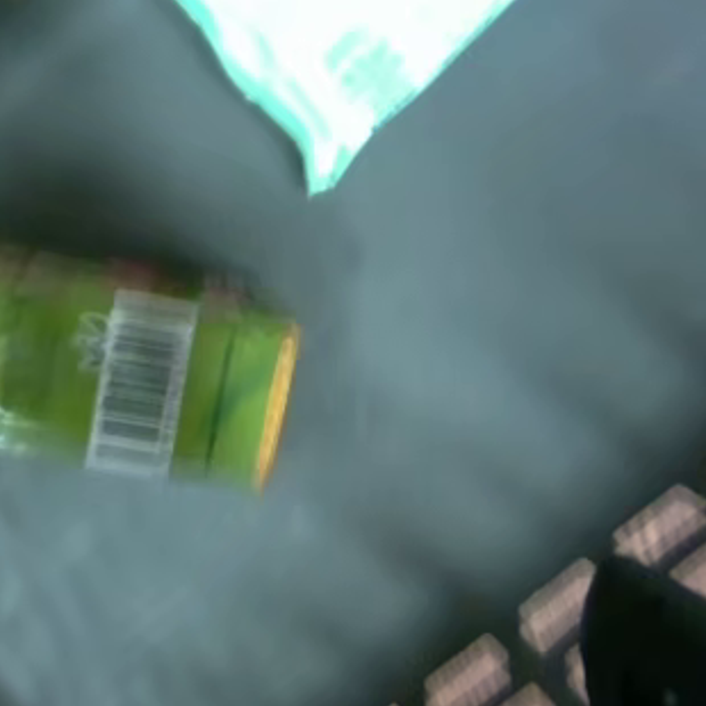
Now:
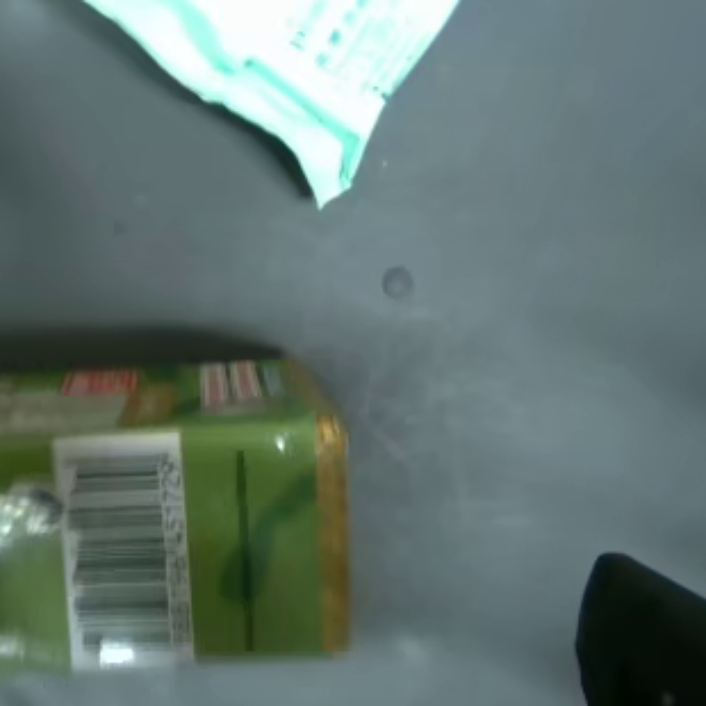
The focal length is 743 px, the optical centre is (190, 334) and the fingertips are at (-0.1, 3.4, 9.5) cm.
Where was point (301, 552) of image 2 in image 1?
[254, 417]
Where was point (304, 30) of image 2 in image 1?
[332, 67]
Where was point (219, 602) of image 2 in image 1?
[195, 437]
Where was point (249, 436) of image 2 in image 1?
[243, 319]
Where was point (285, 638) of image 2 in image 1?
[228, 474]
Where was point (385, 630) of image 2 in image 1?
[285, 491]
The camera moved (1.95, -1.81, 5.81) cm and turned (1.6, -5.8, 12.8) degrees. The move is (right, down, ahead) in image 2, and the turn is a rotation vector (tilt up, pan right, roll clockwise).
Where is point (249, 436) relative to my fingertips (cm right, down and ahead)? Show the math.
In image 1: (243, 319)
Lens distortion: small
Corrected for the turn = (243, 319) rotated by (-1.6, 5.8, -12.8) degrees = (316, 320)
Disparity in y = 320 - 436 = -116 px
Pixels from centre = 320 - 334 = -14 px
Depth = (focal length * move down - pixels from centre * move ahead) / disparity = (743 * (-1.81) - (-14) * 5.81) / (-116) = (-1344.83 - (-81.34)) / (-116) = -1263.49 / (-116) = 10.9 cm
Right of the camera = (x - centre x) * depth / focal length = (249 - 190) * 10.9 / 743 = 0.9 cm
Down from the camera = (y - centre y) * depth / focal length = (436 - 334) * 10.9 / 743 = 1.5 cm
From the fingertips = (right, down, depth) - fingertips = (0.9, 1.5, 10.9) - (-0.1, 3.4, 9.5) = (1.0, -1.9, 1.4) cm
Between the fingers? no
